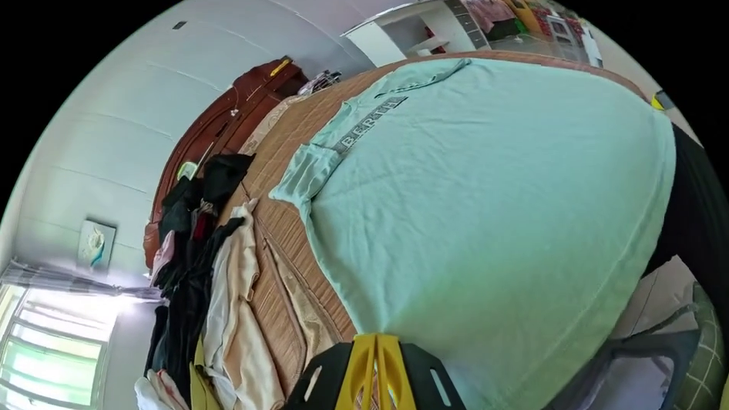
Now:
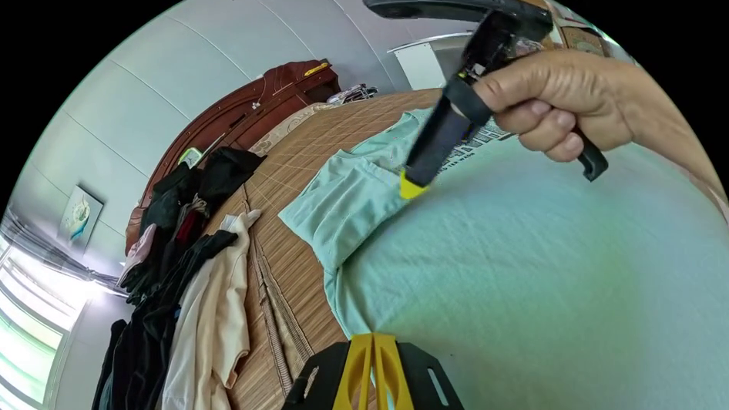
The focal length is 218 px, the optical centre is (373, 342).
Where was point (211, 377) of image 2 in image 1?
[238, 298]
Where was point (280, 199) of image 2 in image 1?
[269, 186]
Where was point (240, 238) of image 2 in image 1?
[247, 219]
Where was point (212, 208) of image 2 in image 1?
[218, 207]
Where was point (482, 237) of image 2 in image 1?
[360, 174]
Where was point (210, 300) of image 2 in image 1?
[233, 259]
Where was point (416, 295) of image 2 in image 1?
[328, 212]
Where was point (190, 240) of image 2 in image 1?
[206, 234]
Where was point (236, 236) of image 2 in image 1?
[244, 219]
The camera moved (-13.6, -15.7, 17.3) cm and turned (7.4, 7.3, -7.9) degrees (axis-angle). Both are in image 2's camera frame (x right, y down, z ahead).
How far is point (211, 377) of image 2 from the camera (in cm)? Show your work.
In image 1: (238, 298)
Lens distortion: too large to triangulate
Depth ≈ 29.1 cm
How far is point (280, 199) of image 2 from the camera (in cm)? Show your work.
In image 1: (269, 186)
Lens distortion: too large to triangulate
Depth ≈ 46.5 cm
